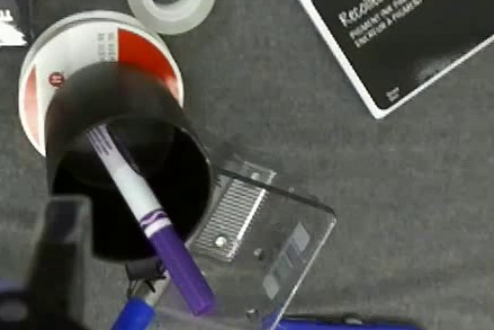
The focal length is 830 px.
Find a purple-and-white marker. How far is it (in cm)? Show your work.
Position in the image: (155, 224)
Endpoints: (97, 127), (207, 311)
Size in the image = √((207 - 97)² + (311 - 127)²) = 214 px
Actual size ≈ 10.9 cm
Distance from the camera = focal length × actual size / size in the image = 830 × 10.9 / 214 = 42.3 cm
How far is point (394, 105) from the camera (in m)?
0.545
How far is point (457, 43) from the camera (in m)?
0.537
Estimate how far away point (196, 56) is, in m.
0.530
